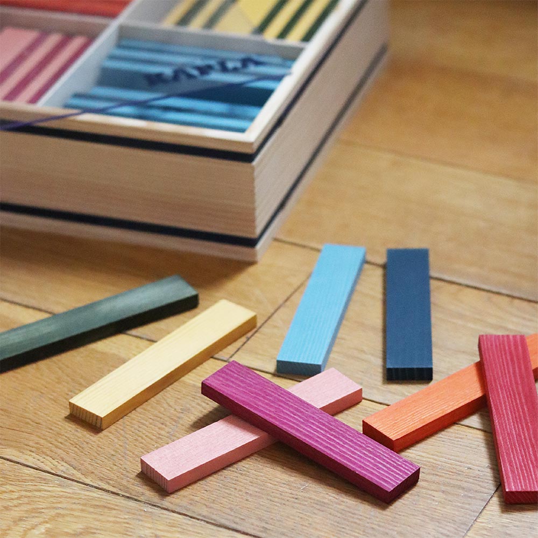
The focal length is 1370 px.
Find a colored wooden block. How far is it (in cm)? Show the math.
Pixel: (239, 436)
Endpoints: (148, 476), (353, 382)
Size in the image = sqrt((353 - 148)^2 + (476 - 382)^2) = 226 px
Actual size: about 10.9 cm
Depth = focal length * actual size / size in the image = 1370 * 10.9 / 226 = 66.1 cm
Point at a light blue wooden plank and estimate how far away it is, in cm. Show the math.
Pixel: (158, 114)
Endpoints: (68, 101), (247, 127)
Size in the image = sqrt((247 - 68)^2 + (127 - 101)^2) = 181 px
Actual size: about 10.6 cm
Depth = focal length * actual size / size in the image = 1370 * 10.6 / 181 = 80.2 cm
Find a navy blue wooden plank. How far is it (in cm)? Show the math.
Pixel: (408, 315)
Endpoints: (407, 248), (409, 380)
Size in the image = sqrt((409 - 407)^2 + (380 - 248)^2) = 132 px
Actual size: about 7.1 cm
Depth = focal length * actual size / size in the image = 1370 * 7.1 / 132 = 73.7 cm
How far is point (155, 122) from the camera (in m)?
0.78
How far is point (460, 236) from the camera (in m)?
0.82
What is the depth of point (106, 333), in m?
0.74
